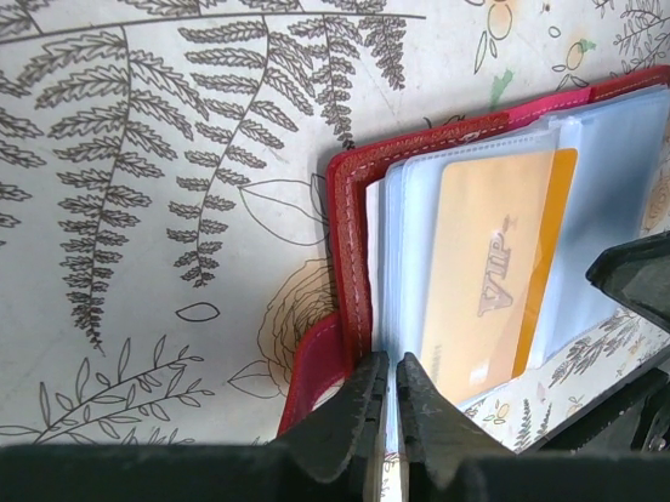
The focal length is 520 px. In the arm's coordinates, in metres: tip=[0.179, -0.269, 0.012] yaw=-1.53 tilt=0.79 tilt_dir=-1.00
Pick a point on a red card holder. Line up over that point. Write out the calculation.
Red card holder: pixel (334, 346)
Spot straight below the gripper: (374, 352)
Gap right in the picture ≈ -0.016 m
Gap up in the picture ≈ 0.012 m
Picture right, in the arm's axes = (cos(yaw), sin(yaw)) = (cos(-1.53), sin(-1.53)) = (0.041, -0.999)
Picture up, in the arm's axes = (-sin(yaw), cos(yaw)) = (0.999, 0.041)
Move = gap right * picture right + gap up * picture up = -0.016 * (0.041, -0.999) + 0.012 * (0.999, 0.041) = (0.011, 0.016) m
New position = tip + move = (0.179, -0.269) + (0.011, 0.016) = (0.190, -0.253) m
Length of the move = sqrt(0.011^2 + 0.016^2) = 0.019 m
Lined up before moving (within 0.02 m)? 0.019 < 0.02, so yes
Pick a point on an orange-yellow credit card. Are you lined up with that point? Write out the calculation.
Orange-yellow credit card: pixel (501, 193)
Spot straight below the gripper: (374, 352)
Gap right in the picture ≈ 0.038 m
Gap up in the picture ≈ 0.043 m
Picture right, in the arm's axes = (cos(yaw), sin(yaw)) = (cos(-1.53), sin(-1.53)) = (0.041, -0.999)
Picture up, in the arm's axes = (-sin(yaw), cos(yaw)) = (0.999, 0.041)
Move = gap right * picture right + gap up * picture up = 0.038 * (0.041, -0.999) + 0.043 * (0.999, 0.041) = (0.045, -0.036) m
New position = tip + move = (0.179, -0.269) + (0.045, -0.036) = (0.224, -0.305) m
Length of the move = sqrt(0.045^2 + (-0.036)^2) = 0.058 m
Lined up (within 0.02 m)? 0.058 >= 0.02, so no
